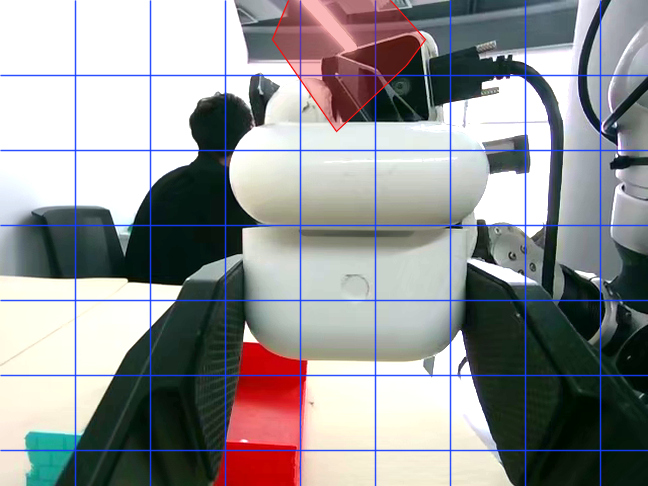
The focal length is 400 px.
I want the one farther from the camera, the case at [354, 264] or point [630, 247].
point [630, 247]
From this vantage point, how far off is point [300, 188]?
0.078 m
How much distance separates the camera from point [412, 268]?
0.085 m
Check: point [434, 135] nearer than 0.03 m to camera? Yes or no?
no
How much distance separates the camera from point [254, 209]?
0.083 m
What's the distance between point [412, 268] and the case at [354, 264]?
0.012 m
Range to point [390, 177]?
0.076 m
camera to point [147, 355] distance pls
0.064 m
